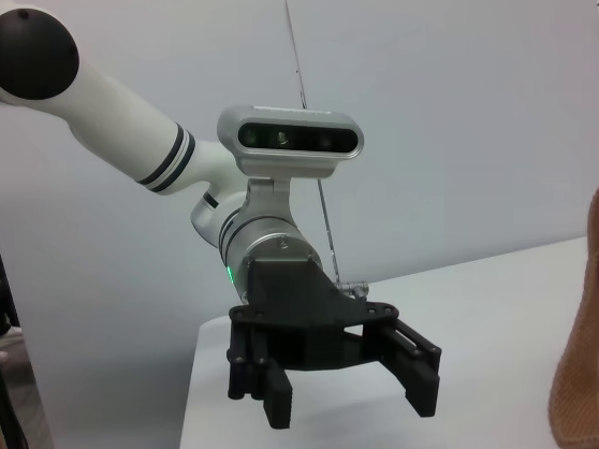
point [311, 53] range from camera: 82.3 cm
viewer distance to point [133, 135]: 53.0 cm
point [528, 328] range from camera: 65.2 cm
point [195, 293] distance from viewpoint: 85.5 cm
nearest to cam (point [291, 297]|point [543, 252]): point [291, 297]
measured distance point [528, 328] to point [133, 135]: 42.2 cm
